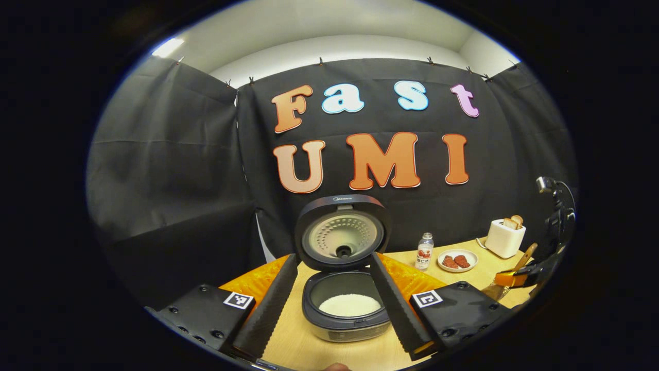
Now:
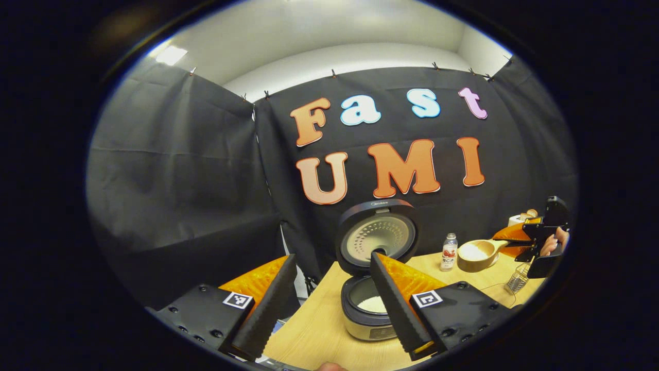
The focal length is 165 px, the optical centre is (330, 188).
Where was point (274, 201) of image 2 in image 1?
[250, 188]
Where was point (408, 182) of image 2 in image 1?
[386, 175]
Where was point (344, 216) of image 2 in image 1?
[304, 210]
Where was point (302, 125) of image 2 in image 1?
[282, 112]
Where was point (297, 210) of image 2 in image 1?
[273, 198]
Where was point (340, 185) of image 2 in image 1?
[315, 174]
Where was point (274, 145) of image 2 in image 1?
[252, 131]
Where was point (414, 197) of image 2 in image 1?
[391, 191]
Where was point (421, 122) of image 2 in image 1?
[406, 115]
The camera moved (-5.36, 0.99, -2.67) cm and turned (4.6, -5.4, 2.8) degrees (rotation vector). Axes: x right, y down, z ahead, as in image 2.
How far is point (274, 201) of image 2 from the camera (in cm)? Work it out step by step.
In image 1: (250, 188)
Lens distortion: too large to triangulate
Depth by eye ≈ 108.8 cm
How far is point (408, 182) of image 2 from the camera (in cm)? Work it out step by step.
In image 1: (386, 175)
Lens distortion: too large to triangulate
Depth by eye ≈ 78.7 cm
